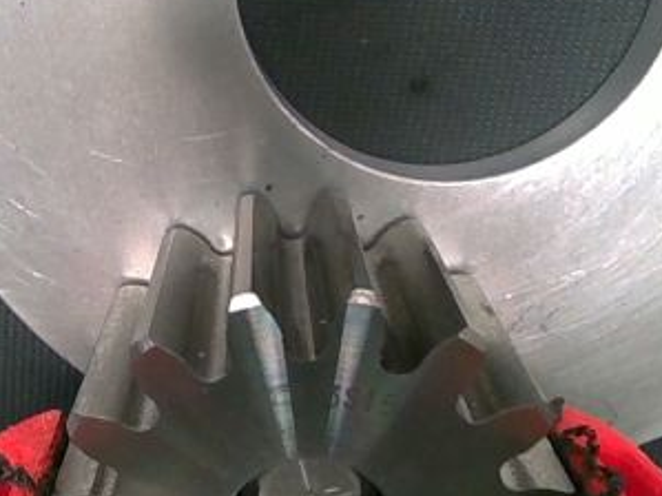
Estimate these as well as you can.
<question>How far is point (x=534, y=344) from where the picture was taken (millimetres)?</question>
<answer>It's 112 millimetres away.</answer>
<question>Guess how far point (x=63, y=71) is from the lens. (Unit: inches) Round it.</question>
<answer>Around 4 inches.</answer>
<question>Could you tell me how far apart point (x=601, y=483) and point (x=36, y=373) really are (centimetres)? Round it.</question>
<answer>That's roughly 7 centimetres.</answer>
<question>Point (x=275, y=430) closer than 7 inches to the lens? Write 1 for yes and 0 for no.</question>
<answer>1</answer>
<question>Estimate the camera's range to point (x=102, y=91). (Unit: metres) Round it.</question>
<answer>It's about 0.09 metres away.</answer>
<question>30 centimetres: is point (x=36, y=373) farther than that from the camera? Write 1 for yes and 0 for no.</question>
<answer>0</answer>
